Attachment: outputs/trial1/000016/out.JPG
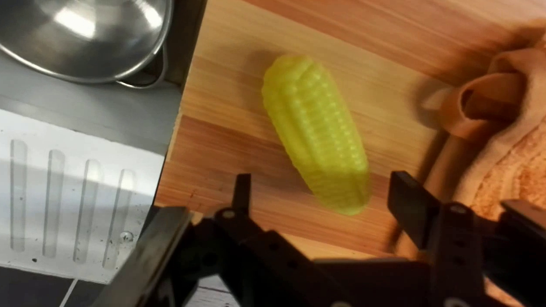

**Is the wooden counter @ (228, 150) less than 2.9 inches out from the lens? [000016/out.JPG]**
nope

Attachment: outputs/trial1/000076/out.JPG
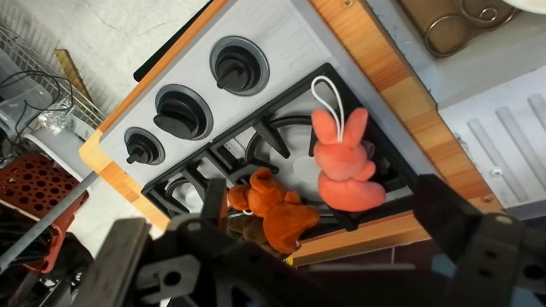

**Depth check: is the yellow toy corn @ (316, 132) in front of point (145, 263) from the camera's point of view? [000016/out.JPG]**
nope

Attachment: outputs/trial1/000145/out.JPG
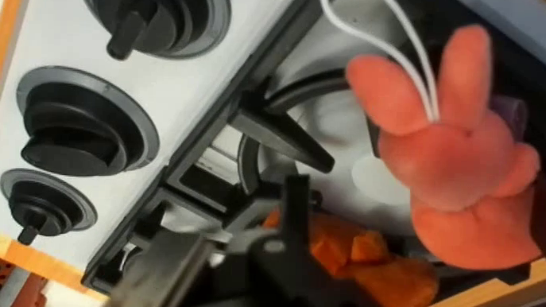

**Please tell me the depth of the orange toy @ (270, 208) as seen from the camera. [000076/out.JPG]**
11.6 inches

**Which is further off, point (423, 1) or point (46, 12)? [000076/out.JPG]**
point (46, 12)

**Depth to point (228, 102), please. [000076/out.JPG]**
11.4 inches

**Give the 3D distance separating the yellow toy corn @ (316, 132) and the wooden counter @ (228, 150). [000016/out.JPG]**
2.2 inches

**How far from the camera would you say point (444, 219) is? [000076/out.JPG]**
5.0 inches

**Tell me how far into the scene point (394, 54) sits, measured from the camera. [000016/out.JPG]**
5.9 inches

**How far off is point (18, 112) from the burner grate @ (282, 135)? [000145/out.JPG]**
4.9 inches

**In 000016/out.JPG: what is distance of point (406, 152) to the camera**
7.0 inches

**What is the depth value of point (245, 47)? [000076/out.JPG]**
9.9 inches

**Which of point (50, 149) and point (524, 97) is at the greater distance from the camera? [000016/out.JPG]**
point (50, 149)

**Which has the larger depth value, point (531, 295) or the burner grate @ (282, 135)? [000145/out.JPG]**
point (531, 295)

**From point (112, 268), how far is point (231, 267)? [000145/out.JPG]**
8.9 inches

